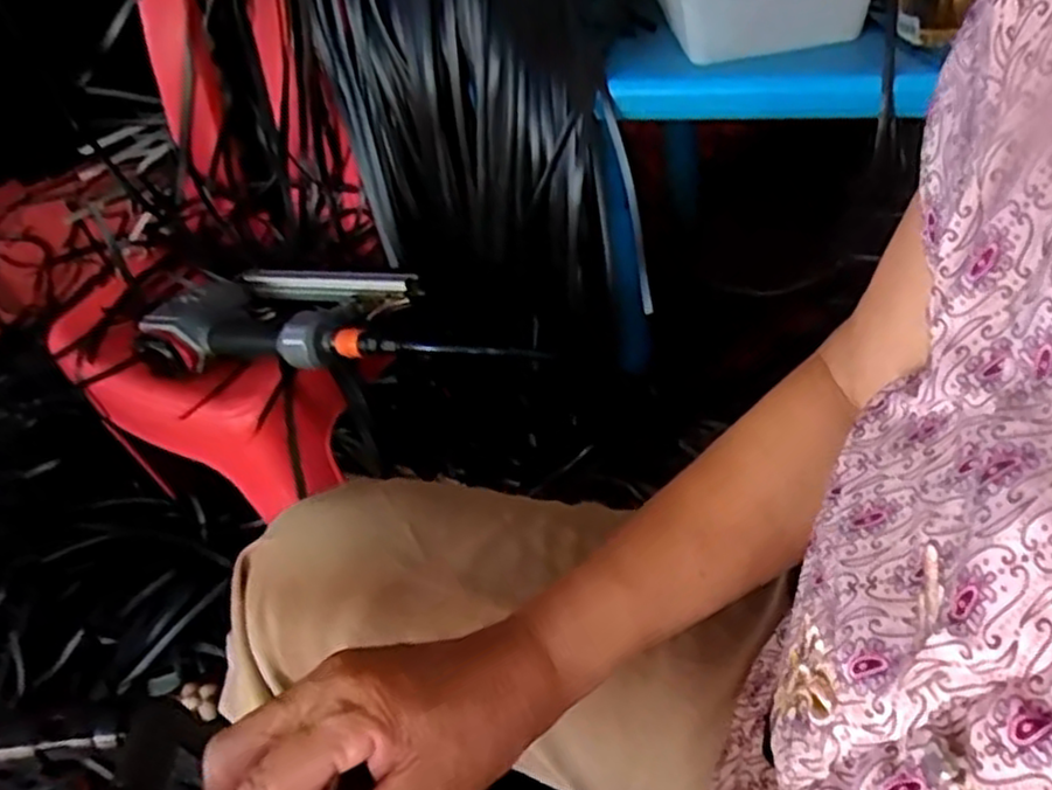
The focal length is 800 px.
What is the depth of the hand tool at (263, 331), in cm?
78.1
